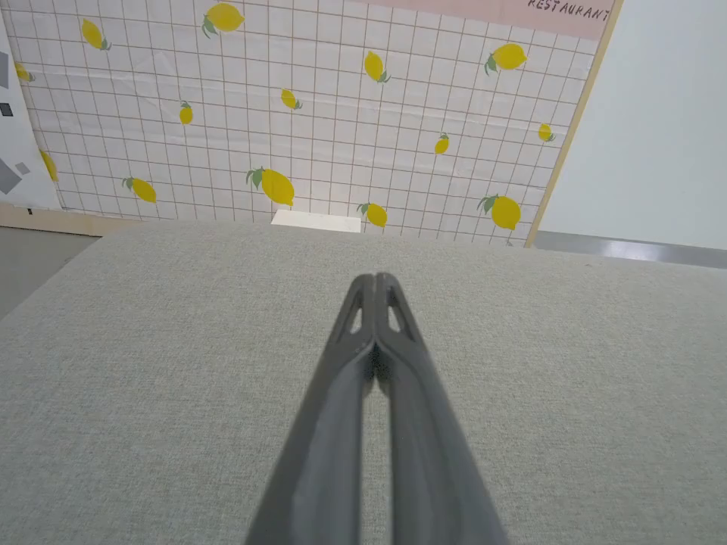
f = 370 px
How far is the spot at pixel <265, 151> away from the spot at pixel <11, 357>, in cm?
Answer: 71.6 centimetres.
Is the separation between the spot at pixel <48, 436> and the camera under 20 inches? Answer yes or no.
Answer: Yes.
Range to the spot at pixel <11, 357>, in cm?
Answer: 25.2 centimetres.
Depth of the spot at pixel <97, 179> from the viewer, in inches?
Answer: 36.1 inches.
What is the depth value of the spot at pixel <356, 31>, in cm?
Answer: 73.3 centimetres.
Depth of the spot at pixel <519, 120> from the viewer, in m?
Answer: 0.836 metres.
